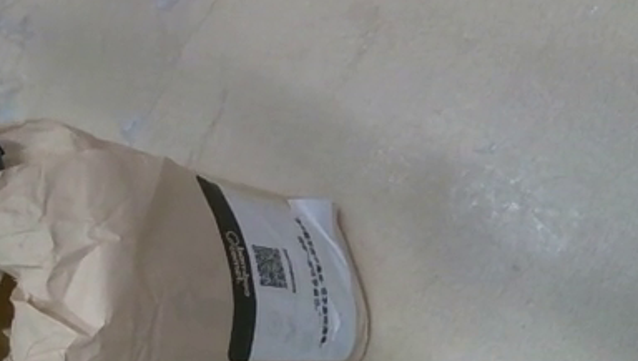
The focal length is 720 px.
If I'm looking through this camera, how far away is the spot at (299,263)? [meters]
roughly 0.247 m
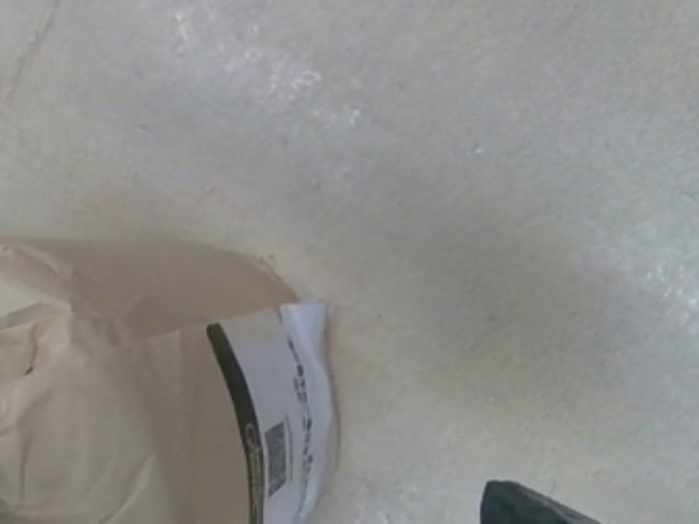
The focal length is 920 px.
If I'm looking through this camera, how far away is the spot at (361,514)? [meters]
roughly 0.254 m
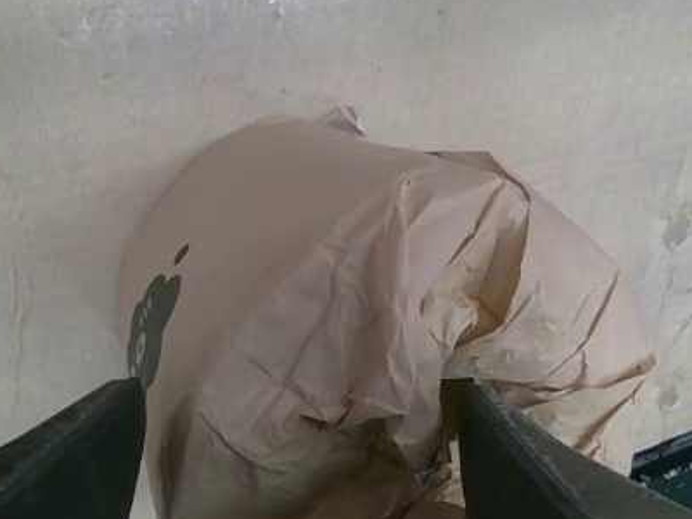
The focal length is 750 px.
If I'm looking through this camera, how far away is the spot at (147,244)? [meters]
roughly 0.213 m
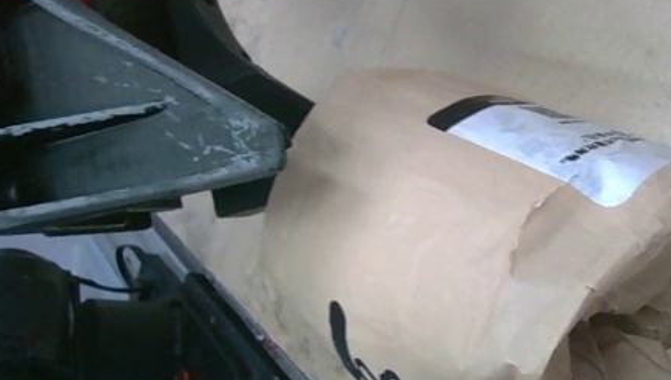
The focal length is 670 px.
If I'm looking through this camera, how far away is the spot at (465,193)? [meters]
roughly 0.158 m
